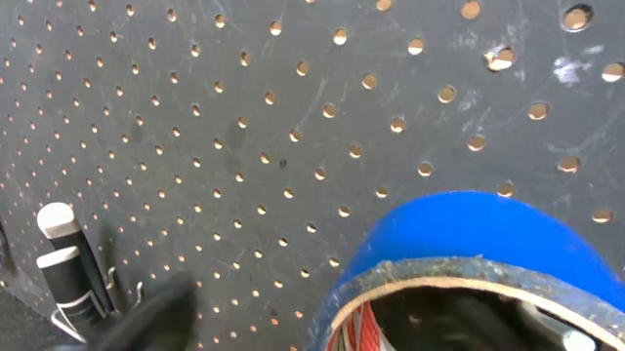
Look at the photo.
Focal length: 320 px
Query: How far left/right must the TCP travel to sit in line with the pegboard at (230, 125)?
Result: Left by 3.7 cm
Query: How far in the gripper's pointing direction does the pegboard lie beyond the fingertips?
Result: 6.3 cm
